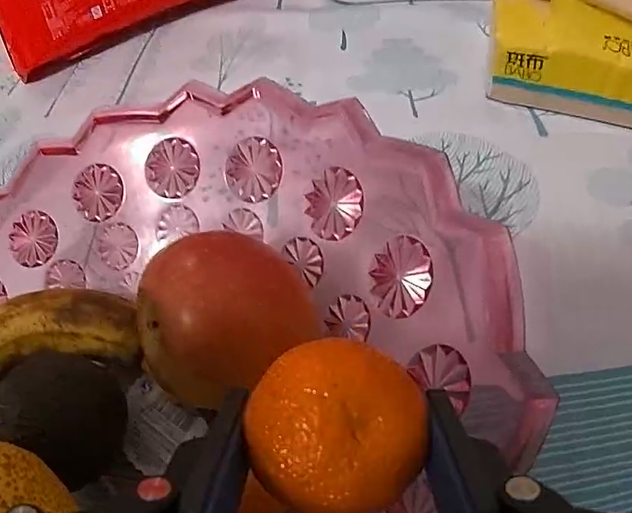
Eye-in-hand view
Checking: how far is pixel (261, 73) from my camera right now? 12.6 inches
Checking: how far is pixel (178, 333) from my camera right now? 5.8 inches
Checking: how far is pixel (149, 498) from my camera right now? 2.9 inches
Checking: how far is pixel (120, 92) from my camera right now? 13.7 inches
